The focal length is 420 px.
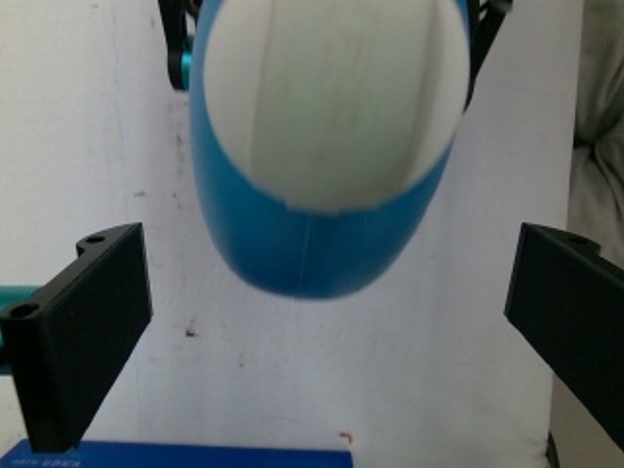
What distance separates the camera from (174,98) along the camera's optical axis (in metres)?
0.273

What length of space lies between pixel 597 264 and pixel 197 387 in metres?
0.275

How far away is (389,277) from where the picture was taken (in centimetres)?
29.2

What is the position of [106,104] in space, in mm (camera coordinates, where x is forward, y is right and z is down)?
(273, -136, -86)

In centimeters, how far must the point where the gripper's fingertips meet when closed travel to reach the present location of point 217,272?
18.7

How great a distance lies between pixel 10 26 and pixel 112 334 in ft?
0.936

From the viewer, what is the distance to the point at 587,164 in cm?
44.5

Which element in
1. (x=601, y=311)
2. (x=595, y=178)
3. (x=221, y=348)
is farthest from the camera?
(x=595, y=178)

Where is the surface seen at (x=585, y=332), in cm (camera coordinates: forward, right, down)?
(8.3, 5.2, 1.9)

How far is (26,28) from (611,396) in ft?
1.135

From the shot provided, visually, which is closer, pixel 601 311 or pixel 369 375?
pixel 601 311

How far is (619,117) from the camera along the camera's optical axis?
42.1 centimetres

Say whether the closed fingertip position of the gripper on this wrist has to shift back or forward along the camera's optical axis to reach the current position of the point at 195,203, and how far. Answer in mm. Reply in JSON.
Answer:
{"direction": "forward", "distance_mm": 168}

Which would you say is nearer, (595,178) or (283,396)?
(283,396)

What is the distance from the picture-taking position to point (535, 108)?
28.2 cm

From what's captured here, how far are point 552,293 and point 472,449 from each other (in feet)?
0.885

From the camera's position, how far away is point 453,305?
0.297 m

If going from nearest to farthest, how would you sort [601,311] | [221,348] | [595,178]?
[601,311] < [221,348] < [595,178]

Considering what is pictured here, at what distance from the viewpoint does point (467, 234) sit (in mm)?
291

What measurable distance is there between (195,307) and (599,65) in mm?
413

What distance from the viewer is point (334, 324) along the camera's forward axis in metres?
0.295

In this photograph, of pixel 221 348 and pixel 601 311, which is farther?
pixel 221 348

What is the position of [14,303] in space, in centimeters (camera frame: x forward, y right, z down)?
(6.8, -5.0, 1.2)

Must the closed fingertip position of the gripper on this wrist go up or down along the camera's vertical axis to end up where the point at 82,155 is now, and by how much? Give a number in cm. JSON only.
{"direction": "up", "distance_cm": 6.1}

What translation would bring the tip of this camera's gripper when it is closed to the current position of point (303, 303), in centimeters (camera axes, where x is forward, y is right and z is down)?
(17.9, -1.0, 4.0)

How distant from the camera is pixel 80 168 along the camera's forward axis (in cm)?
27.7

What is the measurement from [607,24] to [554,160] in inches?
7.38
